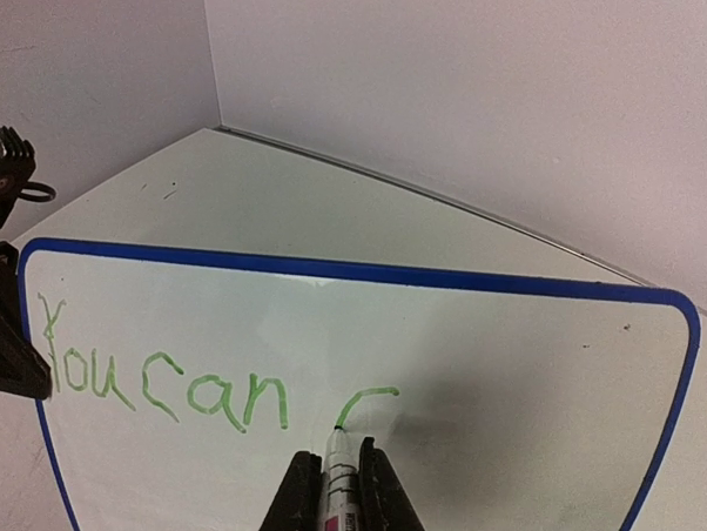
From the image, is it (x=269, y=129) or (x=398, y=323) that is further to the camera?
(x=269, y=129)

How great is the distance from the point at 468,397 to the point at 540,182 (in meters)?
0.409

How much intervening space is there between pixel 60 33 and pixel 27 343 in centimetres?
51.7

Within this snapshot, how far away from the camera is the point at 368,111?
54.7cm

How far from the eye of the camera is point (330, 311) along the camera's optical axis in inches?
5.19

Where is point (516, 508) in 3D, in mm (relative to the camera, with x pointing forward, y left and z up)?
(131, -65, -95)

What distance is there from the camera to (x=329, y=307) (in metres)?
0.132

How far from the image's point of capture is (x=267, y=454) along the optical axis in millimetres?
142

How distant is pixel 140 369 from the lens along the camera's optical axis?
14.6 centimetres

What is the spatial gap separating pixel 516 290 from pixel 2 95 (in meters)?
0.637

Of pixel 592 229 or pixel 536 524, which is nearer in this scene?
pixel 536 524

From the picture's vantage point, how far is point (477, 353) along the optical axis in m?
0.127

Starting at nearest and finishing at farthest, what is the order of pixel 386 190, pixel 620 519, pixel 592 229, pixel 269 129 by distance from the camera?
pixel 620 519 < pixel 592 229 < pixel 386 190 < pixel 269 129

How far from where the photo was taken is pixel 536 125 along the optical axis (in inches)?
16.57

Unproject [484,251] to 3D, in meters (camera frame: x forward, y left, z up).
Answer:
(0.442, -0.148, 0.015)

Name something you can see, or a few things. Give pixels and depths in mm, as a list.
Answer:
- marker (339, 481): 78 mm

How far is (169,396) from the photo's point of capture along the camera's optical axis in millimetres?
145

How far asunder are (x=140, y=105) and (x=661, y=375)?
730mm
